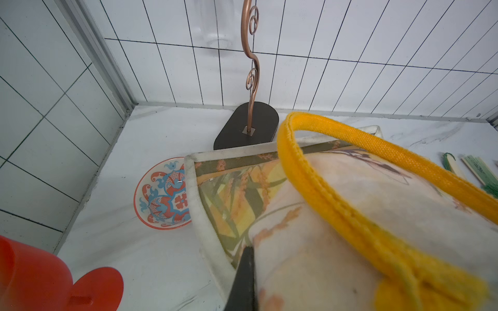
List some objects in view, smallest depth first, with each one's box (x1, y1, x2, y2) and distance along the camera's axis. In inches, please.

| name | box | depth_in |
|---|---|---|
| patterned plate | [134, 157, 191, 230] | 11.8 |
| copper metal stand | [213, 0, 279, 150] | 17.0 |

